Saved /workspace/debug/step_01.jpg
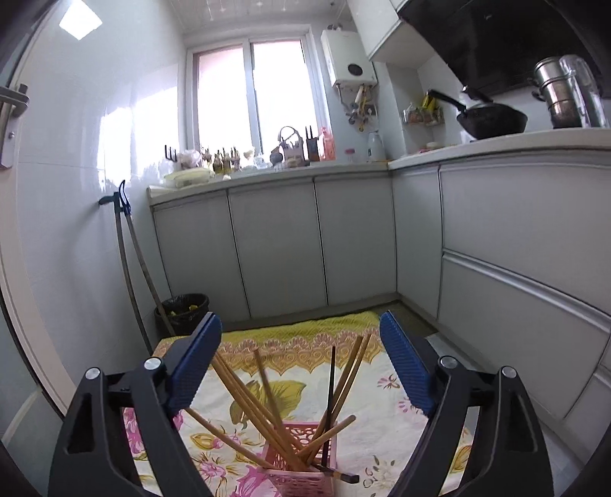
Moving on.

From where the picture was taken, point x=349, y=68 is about 1292 mm away.
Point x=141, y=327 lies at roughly 650 mm from the camera.
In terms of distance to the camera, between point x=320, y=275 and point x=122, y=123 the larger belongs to point x=320, y=275.
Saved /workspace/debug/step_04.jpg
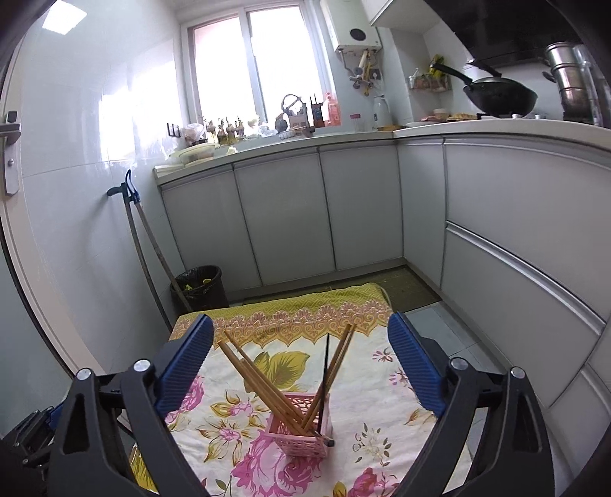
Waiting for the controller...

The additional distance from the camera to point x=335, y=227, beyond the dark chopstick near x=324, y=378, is 893 mm.
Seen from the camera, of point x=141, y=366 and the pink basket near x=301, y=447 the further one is the pink basket near x=301, y=447.
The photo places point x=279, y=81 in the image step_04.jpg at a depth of 1427 mm.
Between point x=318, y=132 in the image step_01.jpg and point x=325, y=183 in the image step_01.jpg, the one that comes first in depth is point x=325, y=183 in the image step_01.jpg.
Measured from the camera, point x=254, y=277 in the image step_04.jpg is 1230 mm away.
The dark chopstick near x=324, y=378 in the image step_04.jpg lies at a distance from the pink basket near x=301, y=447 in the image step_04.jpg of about 113 mm.
